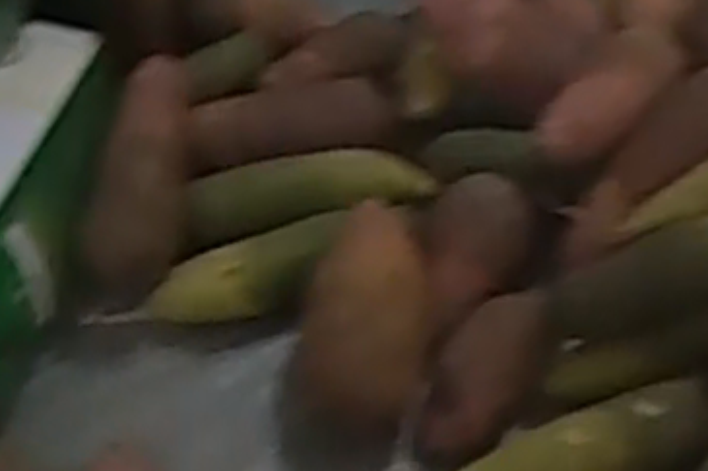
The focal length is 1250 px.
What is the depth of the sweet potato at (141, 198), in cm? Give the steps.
Opposite edges: (149, 56), (124, 309)
Actual span ~ 17.6 cm
Apparent span = sqrt((149 - 124)**2 + (309 - 56)**2) = 254 px
Depth = focal length * actual span / apparent span = 1250 * 17.6 / 254 = 86.6 cm
